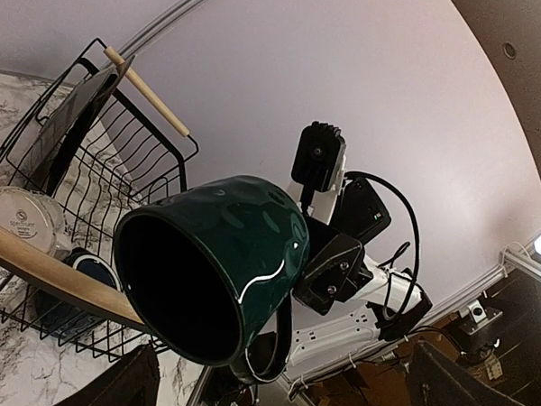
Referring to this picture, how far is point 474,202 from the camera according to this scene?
0.657 meters

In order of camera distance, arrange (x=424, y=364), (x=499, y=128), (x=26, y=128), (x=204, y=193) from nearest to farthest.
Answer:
(x=424, y=364) → (x=204, y=193) → (x=26, y=128) → (x=499, y=128)

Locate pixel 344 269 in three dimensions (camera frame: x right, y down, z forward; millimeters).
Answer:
(54, 48, 214)

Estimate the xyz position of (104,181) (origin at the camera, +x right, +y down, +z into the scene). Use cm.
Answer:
(-35.3, -4.5, 58.0)

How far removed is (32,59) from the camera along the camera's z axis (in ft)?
1.502

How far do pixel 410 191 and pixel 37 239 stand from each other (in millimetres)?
714

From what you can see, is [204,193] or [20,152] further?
[20,152]

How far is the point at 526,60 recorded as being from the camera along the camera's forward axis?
135.0 cm

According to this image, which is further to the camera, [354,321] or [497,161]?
[497,161]

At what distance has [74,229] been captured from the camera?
1.434 feet

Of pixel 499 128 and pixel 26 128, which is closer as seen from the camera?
pixel 26 128

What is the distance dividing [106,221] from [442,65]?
82.7 cm

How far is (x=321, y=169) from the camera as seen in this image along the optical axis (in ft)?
0.784

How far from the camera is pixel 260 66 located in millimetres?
668

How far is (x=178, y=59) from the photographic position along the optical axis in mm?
686

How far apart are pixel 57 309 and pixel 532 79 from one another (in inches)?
96.56

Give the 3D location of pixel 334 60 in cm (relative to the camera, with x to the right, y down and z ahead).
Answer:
(14.8, -33.1, 64.6)

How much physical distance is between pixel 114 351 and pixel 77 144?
0.295 m

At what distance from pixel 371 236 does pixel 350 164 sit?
377 mm

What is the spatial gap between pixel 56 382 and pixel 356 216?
1.338 ft

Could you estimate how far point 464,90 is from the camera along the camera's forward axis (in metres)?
0.614

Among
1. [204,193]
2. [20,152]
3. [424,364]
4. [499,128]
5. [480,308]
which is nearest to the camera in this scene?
[424,364]

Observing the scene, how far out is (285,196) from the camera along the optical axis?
175 millimetres
